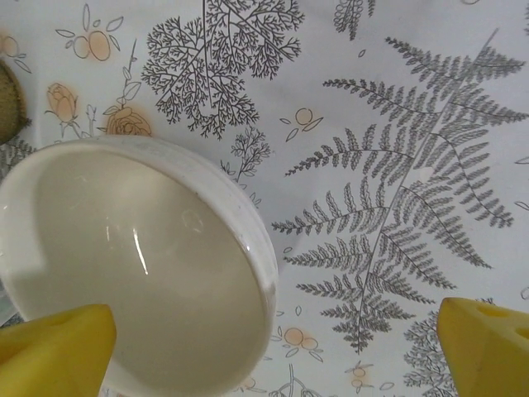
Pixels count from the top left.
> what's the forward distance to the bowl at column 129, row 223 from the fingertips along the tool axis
around 3.4 in
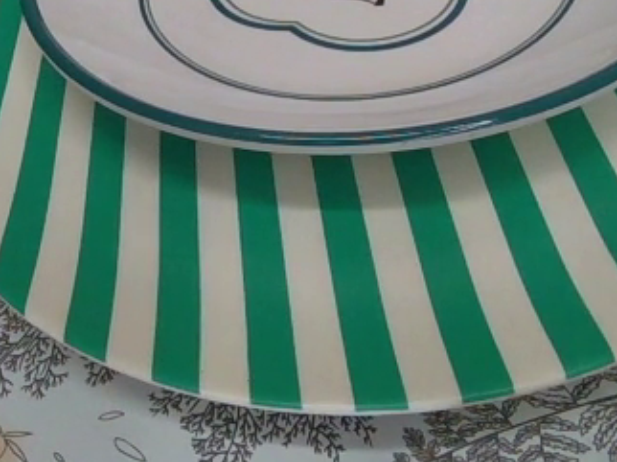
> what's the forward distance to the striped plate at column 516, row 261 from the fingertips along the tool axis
around 2.5 in
